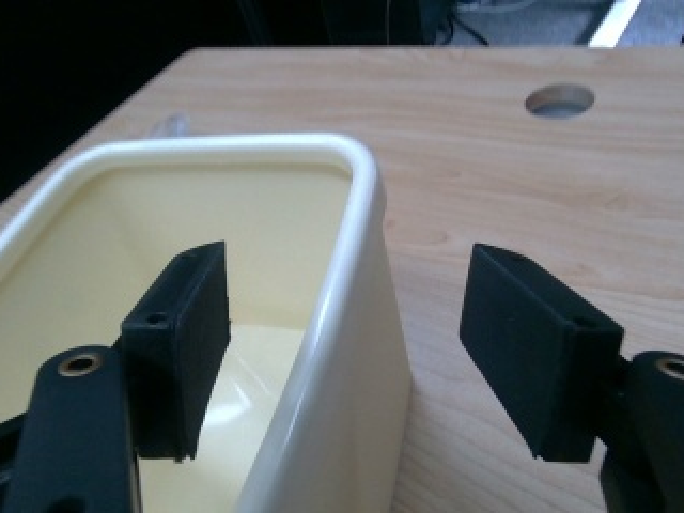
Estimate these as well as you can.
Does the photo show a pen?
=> No
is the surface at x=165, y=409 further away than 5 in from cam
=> No
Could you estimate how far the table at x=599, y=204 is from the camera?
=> 12.3 in
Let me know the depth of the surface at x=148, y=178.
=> 8.5 in
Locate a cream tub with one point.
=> x=351, y=321
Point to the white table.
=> I can't find the white table in this picture.
